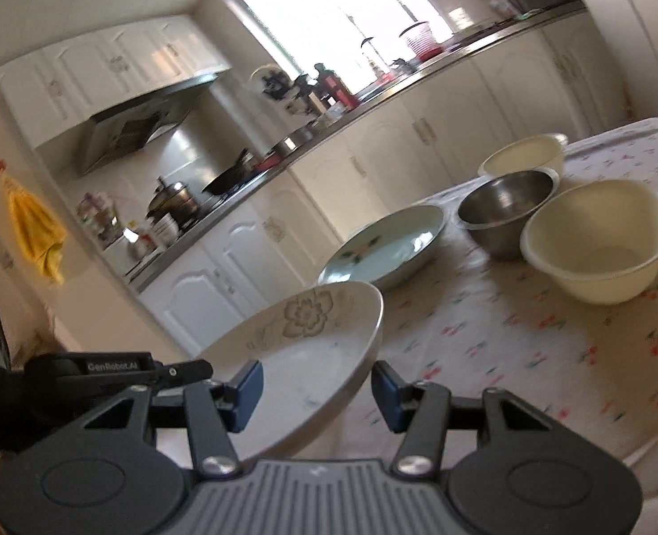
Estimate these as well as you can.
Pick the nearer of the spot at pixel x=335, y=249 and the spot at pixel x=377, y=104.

The spot at pixel x=377, y=104

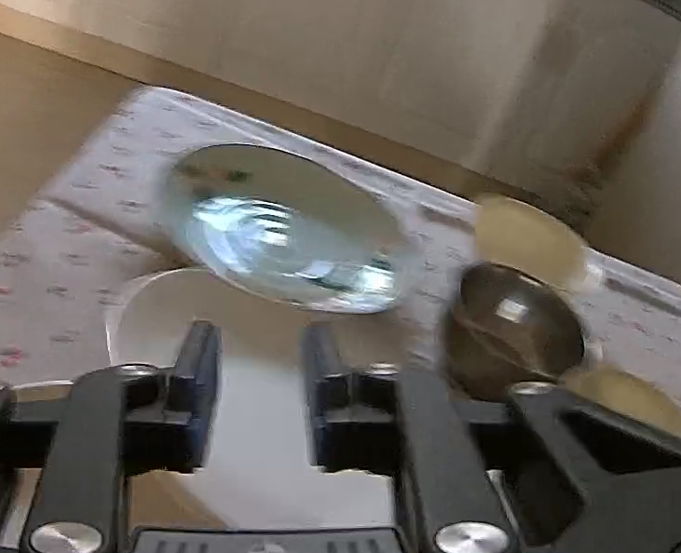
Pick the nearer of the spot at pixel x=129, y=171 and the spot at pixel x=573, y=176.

The spot at pixel x=129, y=171

